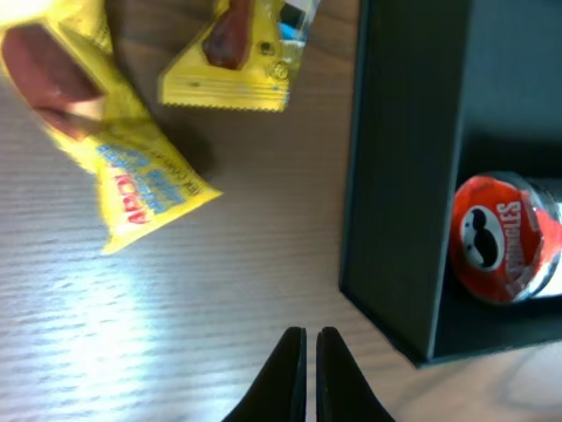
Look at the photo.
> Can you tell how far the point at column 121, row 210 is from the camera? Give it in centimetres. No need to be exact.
About 16cm
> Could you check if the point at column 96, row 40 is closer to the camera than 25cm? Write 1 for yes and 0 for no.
1
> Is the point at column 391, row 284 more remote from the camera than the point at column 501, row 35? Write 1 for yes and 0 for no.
0
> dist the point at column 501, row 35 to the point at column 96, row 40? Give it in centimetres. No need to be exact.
About 21cm
